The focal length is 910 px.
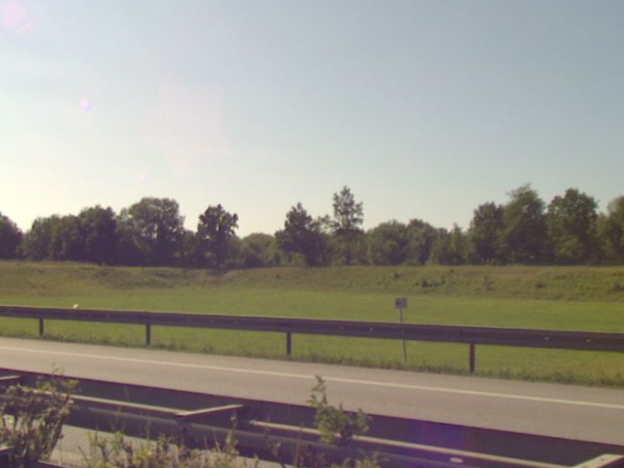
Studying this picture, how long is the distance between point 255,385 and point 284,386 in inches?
17.6

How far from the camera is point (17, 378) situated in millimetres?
13125

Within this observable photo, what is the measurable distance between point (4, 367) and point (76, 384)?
10.2ft

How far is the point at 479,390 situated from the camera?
43.3 feet

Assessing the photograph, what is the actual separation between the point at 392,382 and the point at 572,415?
3.74m

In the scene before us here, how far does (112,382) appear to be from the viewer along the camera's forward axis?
1273 centimetres

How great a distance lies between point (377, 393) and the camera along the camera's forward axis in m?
12.4

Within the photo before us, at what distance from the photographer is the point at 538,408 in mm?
11119

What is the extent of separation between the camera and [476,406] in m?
11.4

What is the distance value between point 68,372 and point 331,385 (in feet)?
14.0

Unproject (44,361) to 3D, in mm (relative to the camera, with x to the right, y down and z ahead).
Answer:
(-5036, 2325, 16663)

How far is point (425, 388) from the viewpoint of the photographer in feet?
43.7

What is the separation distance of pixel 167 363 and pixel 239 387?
4828mm

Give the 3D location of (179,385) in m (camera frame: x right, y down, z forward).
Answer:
(-1.88, 2.05, 12.65)

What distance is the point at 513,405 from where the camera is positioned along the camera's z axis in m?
11.7

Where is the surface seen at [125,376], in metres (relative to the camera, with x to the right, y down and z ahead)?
(-2.91, 2.15, 13.86)

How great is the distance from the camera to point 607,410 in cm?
1119

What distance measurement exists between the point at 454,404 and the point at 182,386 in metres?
3.69
